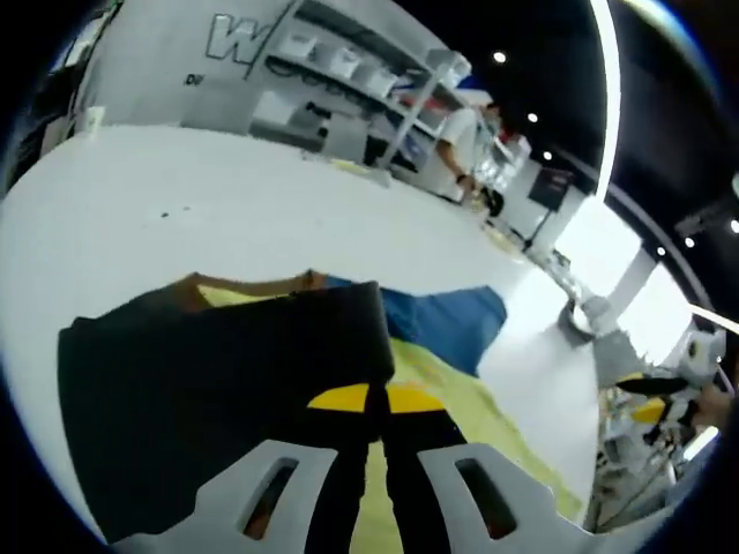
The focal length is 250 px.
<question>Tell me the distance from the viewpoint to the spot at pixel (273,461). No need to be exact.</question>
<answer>Approximately 5 cm</answer>
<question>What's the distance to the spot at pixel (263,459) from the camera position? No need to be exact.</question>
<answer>Approximately 5 cm</answer>
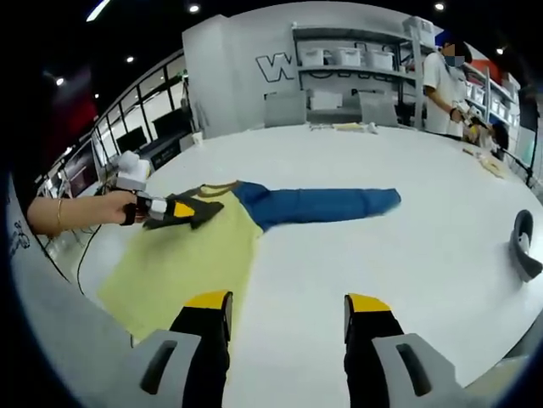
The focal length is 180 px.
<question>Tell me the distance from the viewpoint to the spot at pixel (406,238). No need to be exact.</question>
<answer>Approximately 26 cm</answer>
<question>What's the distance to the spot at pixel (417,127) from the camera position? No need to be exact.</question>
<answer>Approximately 157 cm</answer>
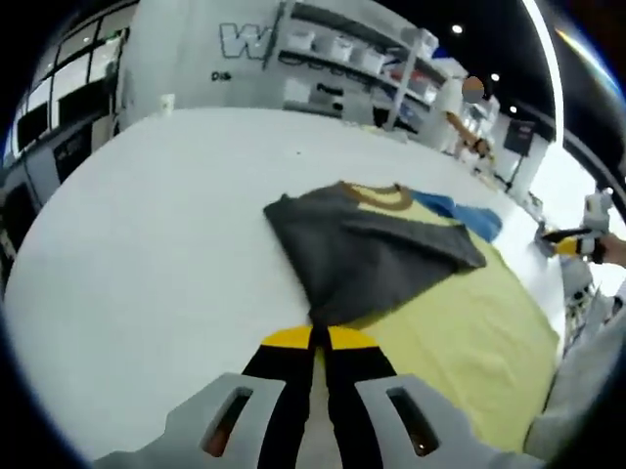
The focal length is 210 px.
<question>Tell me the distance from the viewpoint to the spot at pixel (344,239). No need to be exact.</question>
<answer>Approximately 19 cm</answer>
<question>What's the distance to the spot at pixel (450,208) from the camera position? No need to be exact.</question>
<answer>Approximately 33 cm</answer>
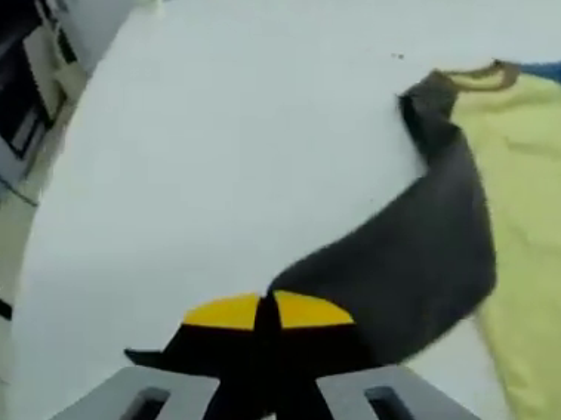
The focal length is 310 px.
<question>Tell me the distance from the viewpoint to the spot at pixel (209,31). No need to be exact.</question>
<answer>Approximately 49 cm</answer>
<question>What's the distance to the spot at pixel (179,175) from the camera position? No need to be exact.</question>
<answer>Approximately 29 cm</answer>
